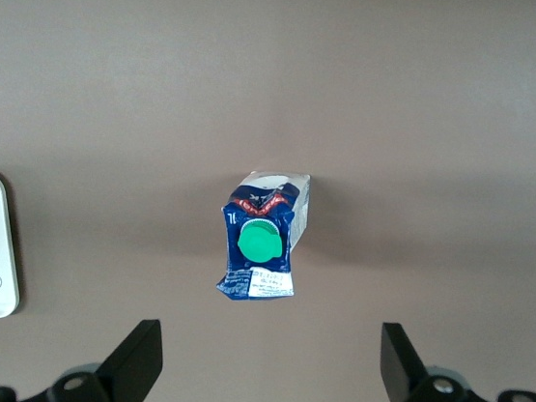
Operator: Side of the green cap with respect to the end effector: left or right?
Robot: left
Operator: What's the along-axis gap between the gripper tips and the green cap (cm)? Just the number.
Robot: 12.6
